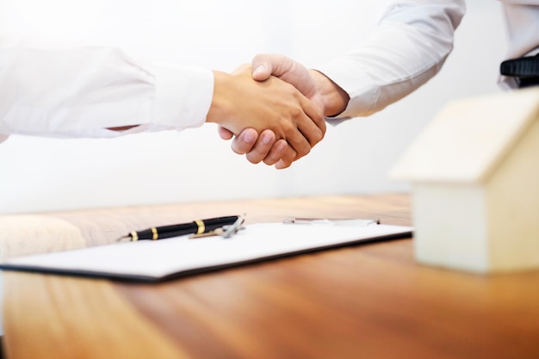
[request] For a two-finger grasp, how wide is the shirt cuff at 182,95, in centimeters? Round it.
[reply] roughly 8 centimeters
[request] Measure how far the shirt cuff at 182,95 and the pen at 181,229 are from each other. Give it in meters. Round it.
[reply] Estimated: 0.31 meters.
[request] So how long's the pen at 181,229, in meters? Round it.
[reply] Around 0.13 meters, longest side.
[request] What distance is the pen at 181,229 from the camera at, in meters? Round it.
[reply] Approximately 0.86 meters.
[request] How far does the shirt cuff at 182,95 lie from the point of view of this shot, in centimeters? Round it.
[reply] Depth: 112 centimeters.
